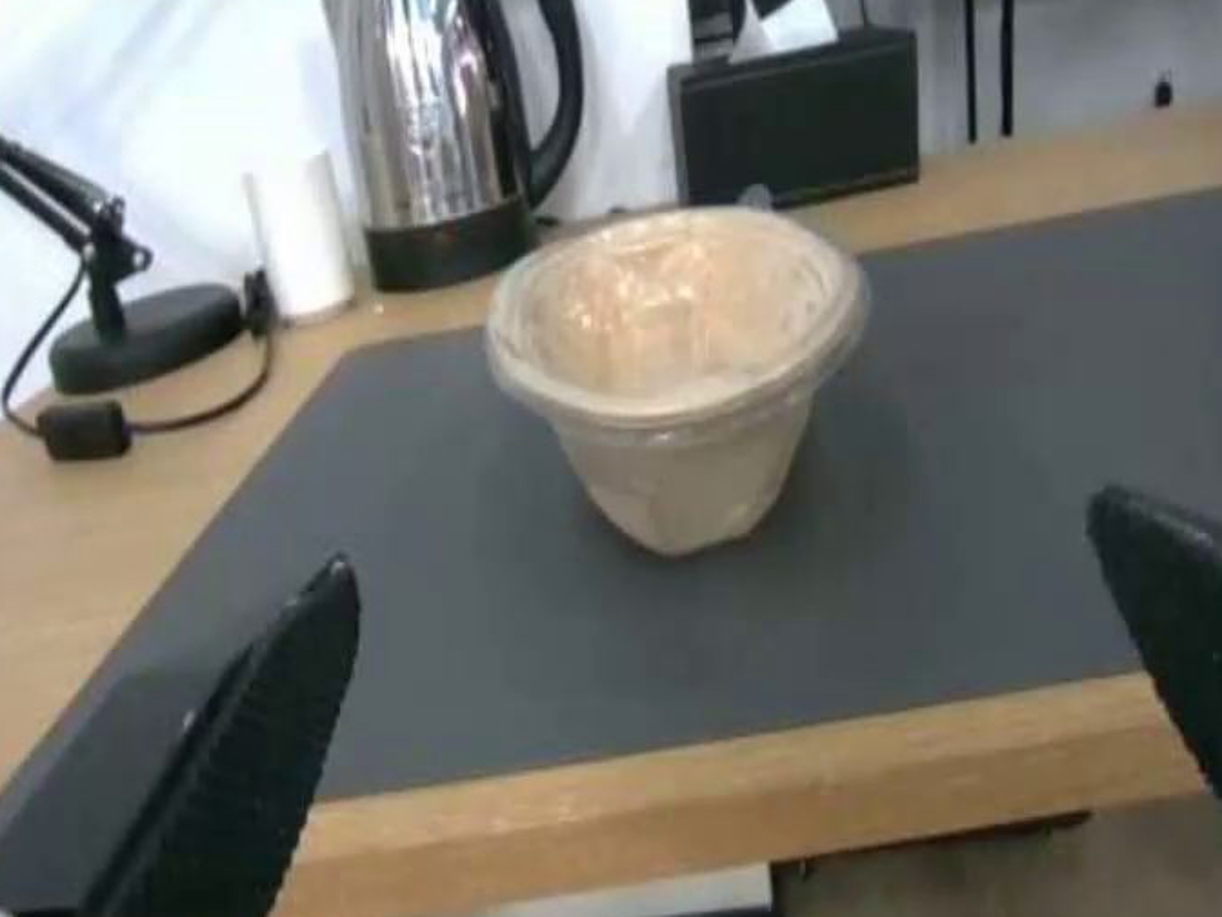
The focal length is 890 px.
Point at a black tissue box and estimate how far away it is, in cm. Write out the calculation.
Position in the image: (811, 126)
Edges: (676, 148), (916, 97)
Span in pixels = sqrt((916 - 676)^2 + (148 - 97)^2) = 245 px
Physical span ≈ 19.8 cm
Depth = focal length * physical span / span in pixels = 890 * 19.8 / 245 = 71.9 cm
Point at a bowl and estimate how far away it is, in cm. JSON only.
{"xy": [673, 339], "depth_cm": 41.1}
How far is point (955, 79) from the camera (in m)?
2.532
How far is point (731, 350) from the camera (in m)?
0.394
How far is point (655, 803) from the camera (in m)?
0.220
